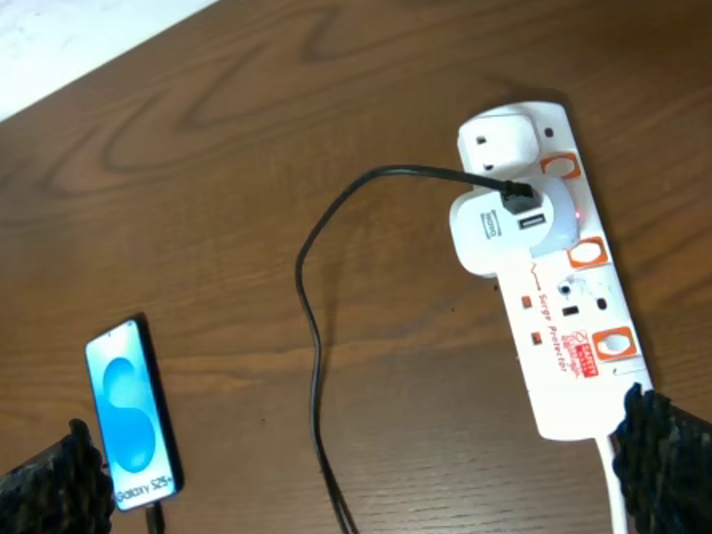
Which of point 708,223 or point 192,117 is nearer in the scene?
point 708,223

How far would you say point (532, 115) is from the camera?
0.325 m

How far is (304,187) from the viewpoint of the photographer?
1.368ft

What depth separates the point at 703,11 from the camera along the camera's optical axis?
31.8 cm

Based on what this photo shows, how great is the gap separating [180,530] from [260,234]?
255 millimetres

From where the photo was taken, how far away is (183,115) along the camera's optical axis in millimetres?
480

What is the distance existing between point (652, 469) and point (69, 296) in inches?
21.58

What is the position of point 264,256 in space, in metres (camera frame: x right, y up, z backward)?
(-0.075, 0.009, -0.424)

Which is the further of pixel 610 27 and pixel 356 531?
pixel 356 531

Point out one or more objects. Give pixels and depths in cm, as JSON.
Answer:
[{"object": "white adapter", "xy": [496, 234], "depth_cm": 29.3}]

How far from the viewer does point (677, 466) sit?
0.249 feet

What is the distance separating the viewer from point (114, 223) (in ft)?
1.639

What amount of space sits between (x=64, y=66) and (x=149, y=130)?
5.24 inches

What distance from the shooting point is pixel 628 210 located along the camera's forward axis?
0.321m

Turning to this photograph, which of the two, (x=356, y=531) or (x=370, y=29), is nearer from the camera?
(x=356, y=531)

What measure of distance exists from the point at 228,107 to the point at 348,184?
14.5 cm

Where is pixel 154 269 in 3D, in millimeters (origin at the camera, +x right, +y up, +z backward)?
(-185, -2, -472)

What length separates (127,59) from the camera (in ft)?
1.713
